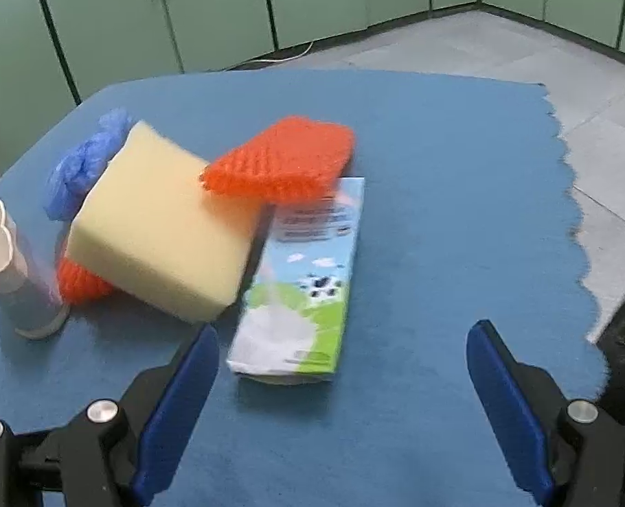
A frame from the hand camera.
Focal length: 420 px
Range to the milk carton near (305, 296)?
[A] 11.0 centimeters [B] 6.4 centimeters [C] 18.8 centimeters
[C] 18.8 centimeters

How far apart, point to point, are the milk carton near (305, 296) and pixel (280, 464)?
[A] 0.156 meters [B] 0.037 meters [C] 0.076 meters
[C] 0.076 meters

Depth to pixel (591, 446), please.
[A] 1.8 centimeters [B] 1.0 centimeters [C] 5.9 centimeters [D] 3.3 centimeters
[C] 5.9 centimeters

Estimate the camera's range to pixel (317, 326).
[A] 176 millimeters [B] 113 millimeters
[A] 176 millimeters

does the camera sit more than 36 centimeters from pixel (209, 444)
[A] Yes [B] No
[B] No

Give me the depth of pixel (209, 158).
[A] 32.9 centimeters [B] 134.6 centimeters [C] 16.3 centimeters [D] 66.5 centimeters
[A] 32.9 centimeters

